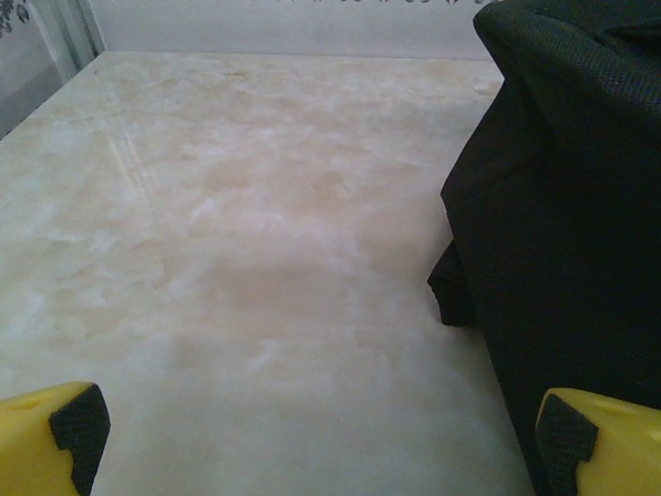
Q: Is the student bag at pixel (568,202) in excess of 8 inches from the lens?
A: No
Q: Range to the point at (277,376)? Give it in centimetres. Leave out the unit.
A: 17.6
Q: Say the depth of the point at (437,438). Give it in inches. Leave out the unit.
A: 6.2
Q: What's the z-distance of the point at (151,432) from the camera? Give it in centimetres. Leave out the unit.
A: 15.9
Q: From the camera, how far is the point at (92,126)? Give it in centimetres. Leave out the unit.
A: 31.5
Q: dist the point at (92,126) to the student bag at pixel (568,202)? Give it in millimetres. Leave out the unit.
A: 317
